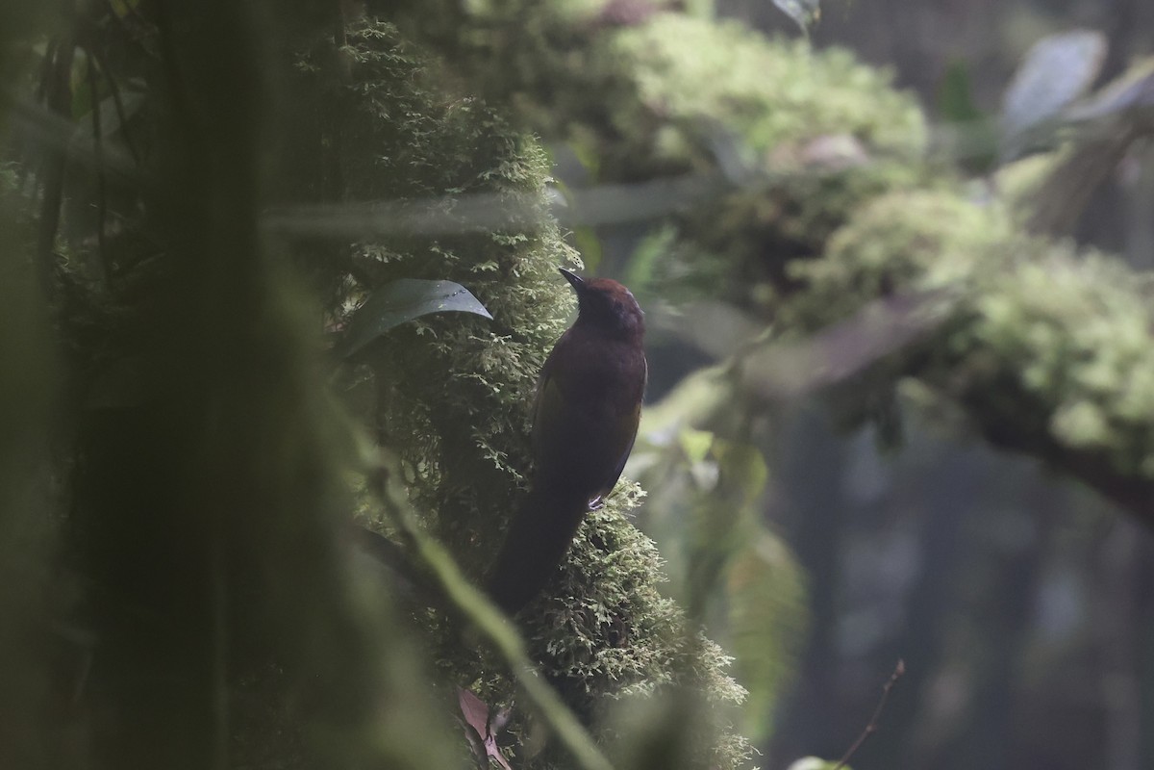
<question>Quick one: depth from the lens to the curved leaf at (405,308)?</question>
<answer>71.6 centimetres</answer>
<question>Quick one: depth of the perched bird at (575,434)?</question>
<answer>74.1 centimetres</answer>
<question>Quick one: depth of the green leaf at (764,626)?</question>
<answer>102.5 centimetres</answer>
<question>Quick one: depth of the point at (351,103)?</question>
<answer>75.2 centimetres</answer>
